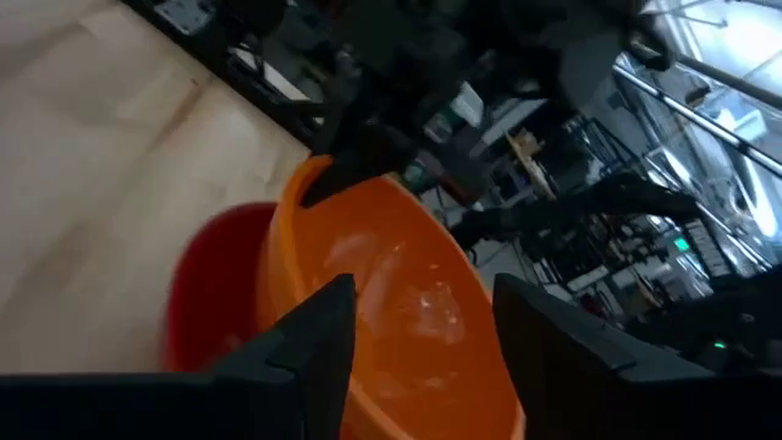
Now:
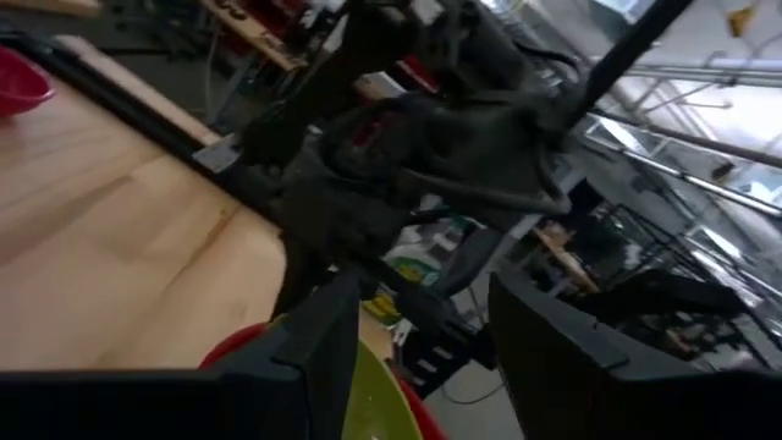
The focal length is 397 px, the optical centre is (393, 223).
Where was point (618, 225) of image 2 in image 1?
[586, 140]
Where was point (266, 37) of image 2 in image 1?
out of view
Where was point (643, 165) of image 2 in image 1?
[625, 81]
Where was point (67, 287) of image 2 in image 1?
[28, 149]
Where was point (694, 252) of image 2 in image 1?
[649, 172]
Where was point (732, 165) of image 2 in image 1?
[708, 90]
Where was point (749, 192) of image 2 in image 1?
[716, 119]
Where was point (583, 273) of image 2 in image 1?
[545, 183]
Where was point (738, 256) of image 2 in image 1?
[687, 179]
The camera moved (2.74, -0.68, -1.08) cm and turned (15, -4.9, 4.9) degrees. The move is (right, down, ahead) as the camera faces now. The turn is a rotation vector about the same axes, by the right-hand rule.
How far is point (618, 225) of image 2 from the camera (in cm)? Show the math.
In image 1: (586, 140)
Lens distortion: small
Corrected for the turn = (586, 140) rotated by (-15, 4.9, -4.9) degrees = (621, 226)
Disparity in x = 621 - 618 = 3 px, too small to triangulate
Estimated depth ≈ 465.5 cm
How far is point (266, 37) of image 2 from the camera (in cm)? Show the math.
In image 1: out of view, so can't triangulate
Estimated depth ≈ 257.6 cm
